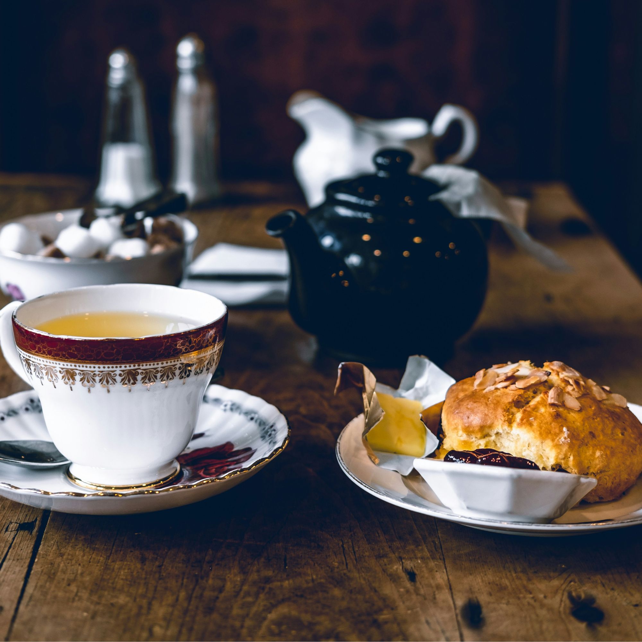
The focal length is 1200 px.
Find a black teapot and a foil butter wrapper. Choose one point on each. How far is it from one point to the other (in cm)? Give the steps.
Black teapot: pixel (383, 266), depth ≈ 65.4 cm
Foil butter wrapper: pixel (409, 387), depth ≈ 58.6 cm
Difference across the image ≈ 6.3 cm
Depth difference = 65.4 − 58.6 = 6.8 cm
Total distance = √(difference across the image² + depth difference²) = √(6.3² + 6.8²) = 9.3 cm
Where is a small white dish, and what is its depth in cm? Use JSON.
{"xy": [503, 490], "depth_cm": 48.0}
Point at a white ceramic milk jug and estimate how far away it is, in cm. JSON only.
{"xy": [363, 139], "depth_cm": 98.8}
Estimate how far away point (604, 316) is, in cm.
78.4
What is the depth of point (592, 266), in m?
0.905
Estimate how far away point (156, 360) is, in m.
0.499
